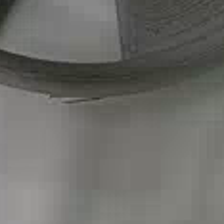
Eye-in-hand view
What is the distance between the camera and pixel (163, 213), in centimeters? 23.9 cm
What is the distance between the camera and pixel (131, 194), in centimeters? 24.0 cm
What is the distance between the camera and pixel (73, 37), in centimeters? 23.8 cm
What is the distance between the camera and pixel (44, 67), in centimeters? 19.9 cm
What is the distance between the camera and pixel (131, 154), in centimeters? 24.0 cm
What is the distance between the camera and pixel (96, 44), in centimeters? 23.7 cm
